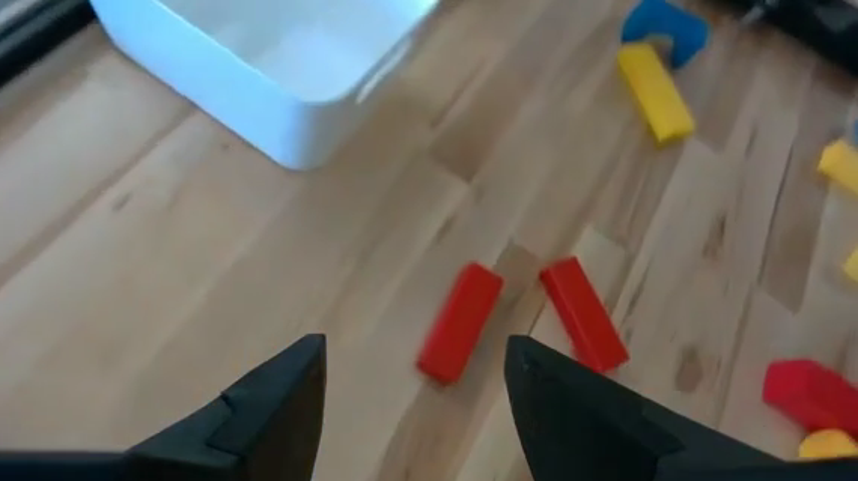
**Question:** Suppose two copies of the red bar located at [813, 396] slid sideways at the same speed in opposite directions. Which way, left or right, is the one that exits the photo last going?
A. left B. right
**Answer:** A

**Question:** Should the operator aim the camera further left or right to frame the red bar in the middle?
A. left B. right
**Answer:** B

